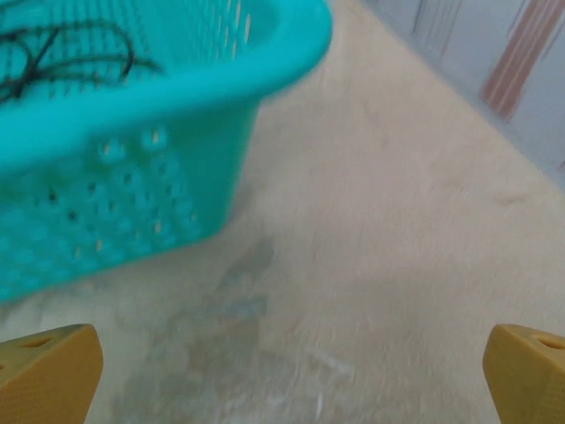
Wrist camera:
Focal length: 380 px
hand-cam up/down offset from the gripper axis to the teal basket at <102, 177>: Up: 3.3 cm.
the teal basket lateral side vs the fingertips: Left.
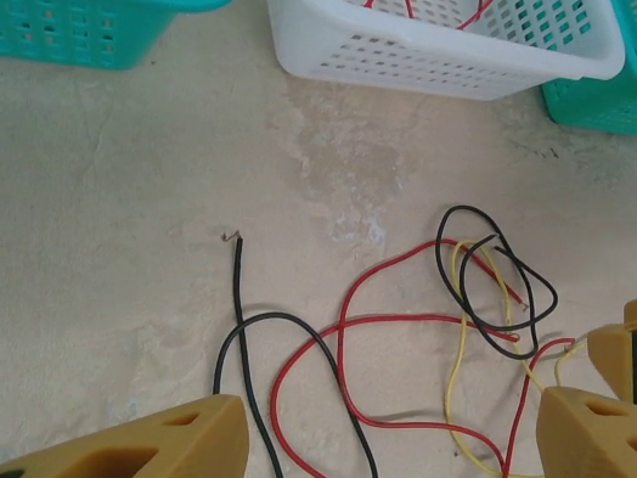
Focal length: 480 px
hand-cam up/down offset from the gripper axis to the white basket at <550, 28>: Up: 5.7 cm.
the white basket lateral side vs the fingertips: Right.
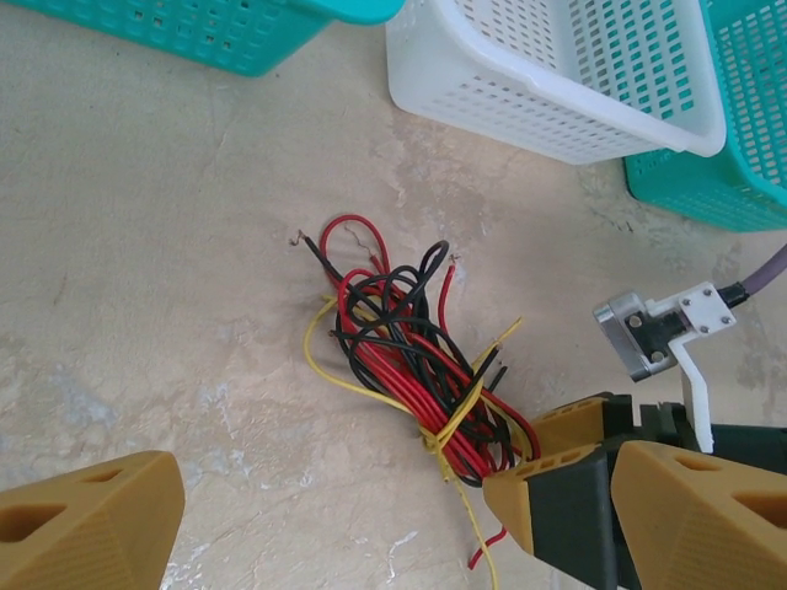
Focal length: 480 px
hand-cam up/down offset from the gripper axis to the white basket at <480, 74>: Up: 6.5 cm.
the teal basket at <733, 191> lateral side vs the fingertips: Right.
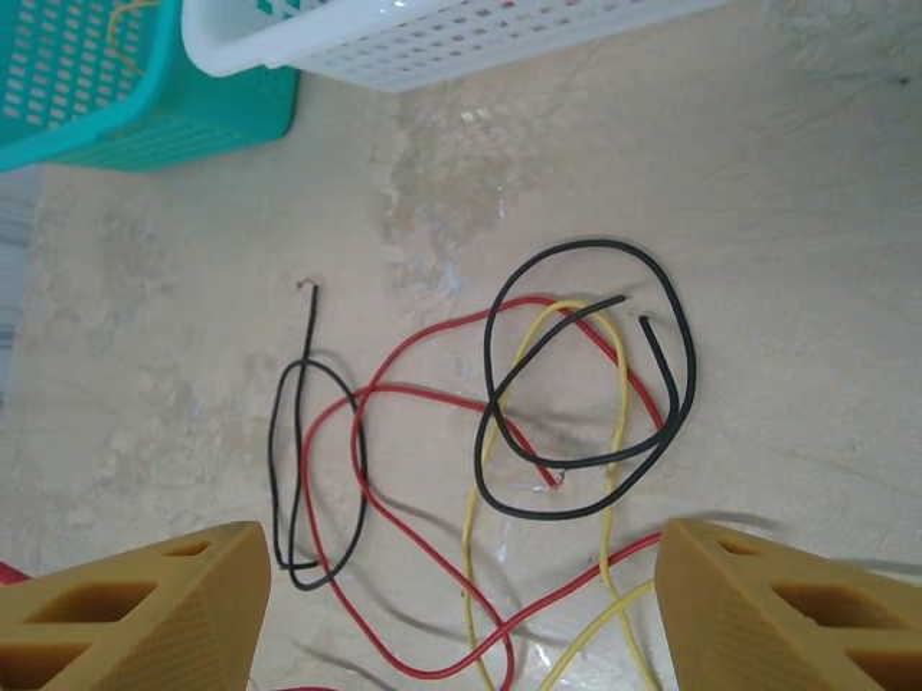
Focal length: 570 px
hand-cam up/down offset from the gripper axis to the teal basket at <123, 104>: Up: 5.2 cm.
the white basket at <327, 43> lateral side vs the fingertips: Left.
